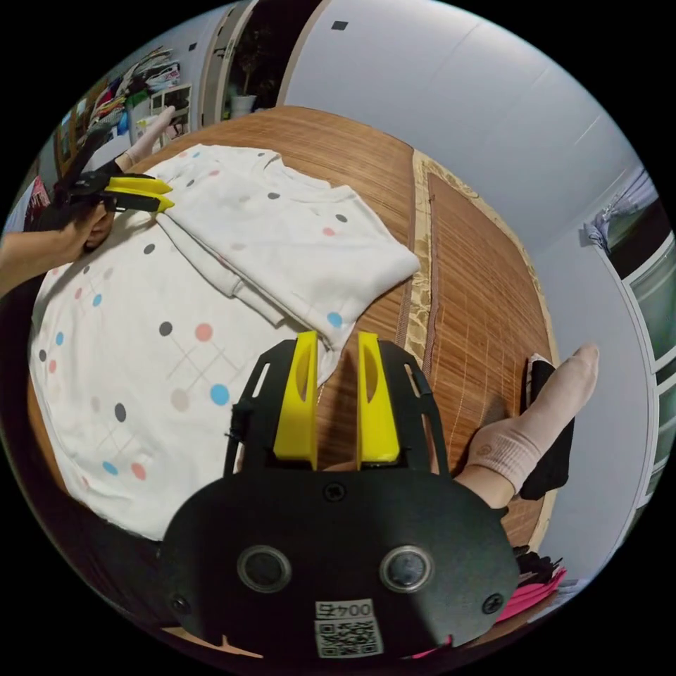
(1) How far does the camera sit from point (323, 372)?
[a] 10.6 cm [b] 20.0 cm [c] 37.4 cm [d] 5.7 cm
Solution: b
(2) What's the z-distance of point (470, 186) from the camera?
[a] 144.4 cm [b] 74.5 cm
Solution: b
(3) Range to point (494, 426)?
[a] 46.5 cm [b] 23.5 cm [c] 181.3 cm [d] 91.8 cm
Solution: b
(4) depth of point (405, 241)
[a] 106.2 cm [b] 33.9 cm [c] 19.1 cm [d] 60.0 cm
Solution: b
